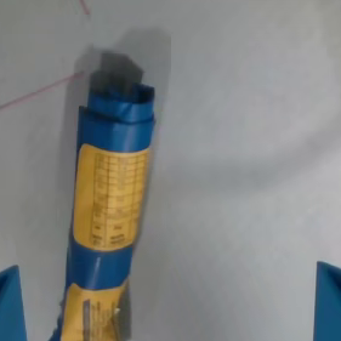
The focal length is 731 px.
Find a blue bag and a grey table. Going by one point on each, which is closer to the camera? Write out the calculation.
Blue bag: at (105, 223), depth ≈ 33.9 cm
Grey table: at (268, 194), depth ≈ 37.3 cm
Depths: 33.9 < 37.3
Closer to the camera: blue bag
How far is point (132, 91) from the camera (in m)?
0.329
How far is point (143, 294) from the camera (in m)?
0.397
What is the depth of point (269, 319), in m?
0.406
